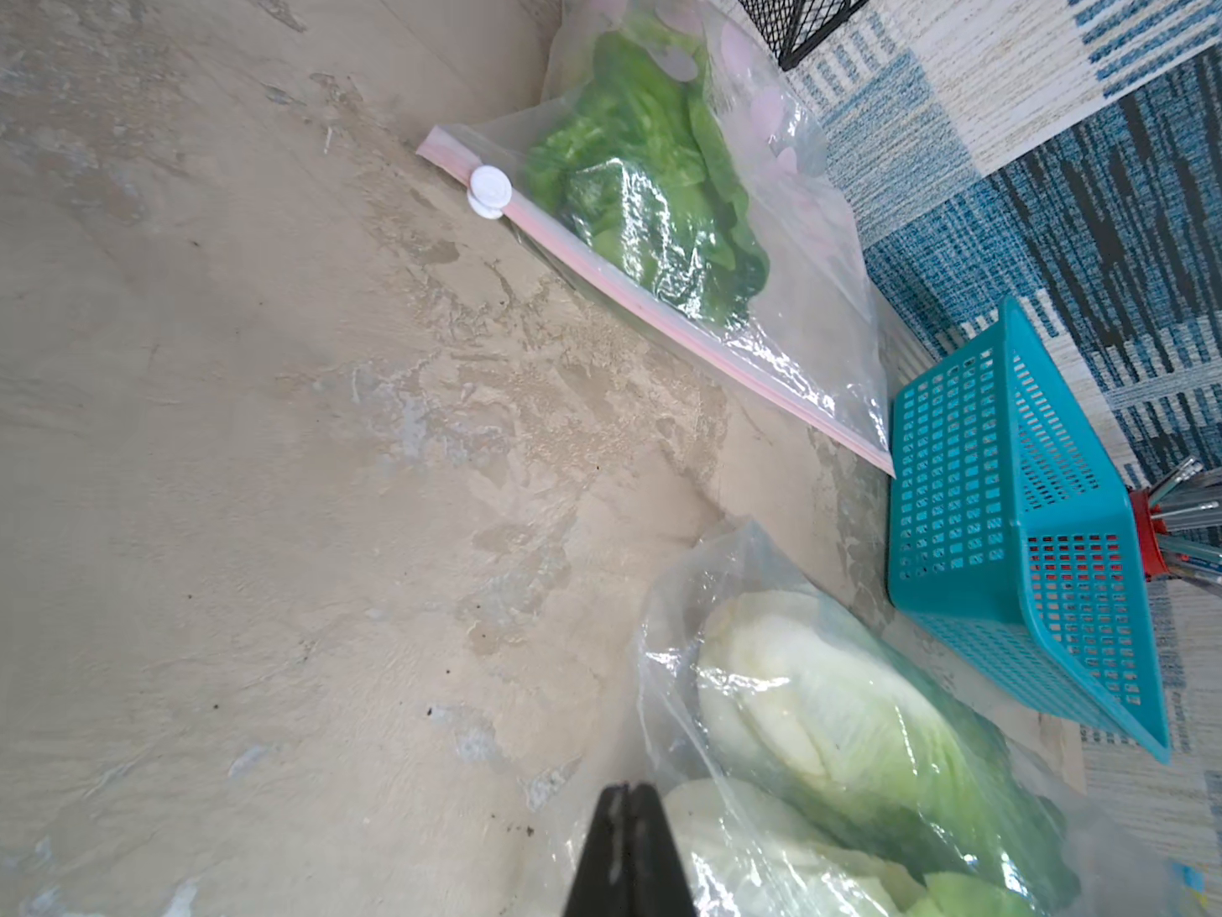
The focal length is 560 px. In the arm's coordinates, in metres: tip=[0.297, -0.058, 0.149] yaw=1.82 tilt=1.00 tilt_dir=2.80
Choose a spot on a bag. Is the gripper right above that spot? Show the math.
Bag: at (677, 201)
Going straight down, the gripper lands at: (377, 744)
Error right in the image ≈ 0.068 m
Error up in the image ≈ 0.195 m
Image right, in the arm's axes = (cos(yaw), sin(yaw)) = (cos(1.82), sin(1.82)) = (-0.247, 0.969)
Image up, in the arm's axes = (-sin(yaw), cos(yaw)) = (-0.969, -0.247)
Move = error right × image right + error up × image up = 0.068 × (-0.247, 0.969) + 0.195 × (-0.969, -0.247) = (-0.206, 0.018) m
Target = tip + move = (0.297, -0.058) + (-0.206, 0.018) = (0.091, -0.040) m
Distance to move = √((-0.206)² + 0.018²) = 0.207 m
Lined up (within 0.02 m)? 0.207 ≥ 0.02, so no
